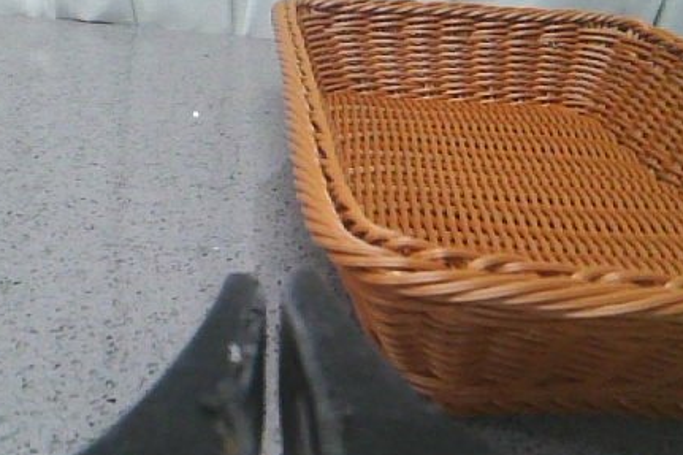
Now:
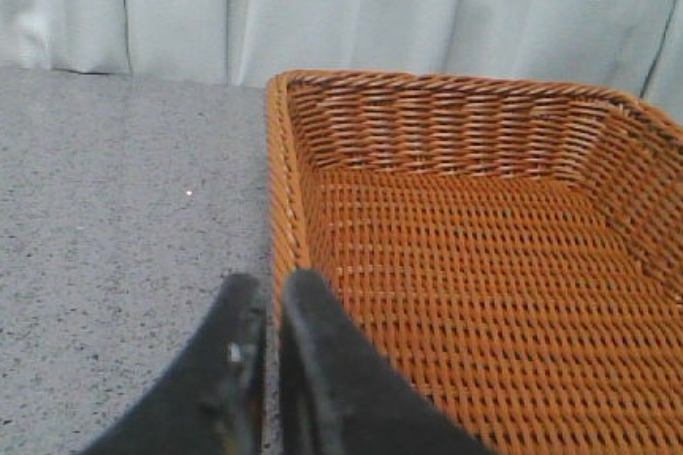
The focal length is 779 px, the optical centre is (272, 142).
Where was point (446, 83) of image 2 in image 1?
[454, 9]
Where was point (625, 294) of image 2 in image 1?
[639, 193]
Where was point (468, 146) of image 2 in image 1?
[477, 73]
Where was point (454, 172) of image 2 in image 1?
[462, 98]
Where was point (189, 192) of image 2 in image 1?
[196, 115]
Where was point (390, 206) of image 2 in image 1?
[399, 123]
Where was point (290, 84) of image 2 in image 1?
[298, 7]
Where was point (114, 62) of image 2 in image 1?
[119, 11]
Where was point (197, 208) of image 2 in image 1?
[204, 127]
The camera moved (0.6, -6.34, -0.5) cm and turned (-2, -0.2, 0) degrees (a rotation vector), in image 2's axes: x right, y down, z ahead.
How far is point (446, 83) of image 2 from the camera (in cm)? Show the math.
Same point in image 1: (454, 9)
Lens distortion: small
Without the rotation = (454, 9) rotated by (2, 0.2, 0) degrees = (458, -19)
Disparity in y = -19 - 83 = -102 px
Pixels from centre = -19 - 142 = -161 px
Depth = (focal length × move down - pixels from centre × move ahead) / disparity = (779 × (-6.34) - (-161) × (-0.5)) / (-102) = (-4938.86 - 80.5) / (-102) = -5019.36 / (-102) = 49.2 cm
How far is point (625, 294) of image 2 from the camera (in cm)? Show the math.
Same point in image 1: (639, 193)
Lens distortion: small
Without the rotation = (639, 193) rotated by (2, 0.2, 0) degrees = (642, 166)
Disparity in y = 166 - 294 = -128 px
Pixels from centre = 166 - 142 = 24 px
Depth = (focal length × move down - pixels from centre × move ahead) / disparity = (779 × (-6.34) - 24 × (-0.5)) / (-128) = (-4938.86 - (-12)) / (-128) = -4926.86 / (-128) = 38.5 cm
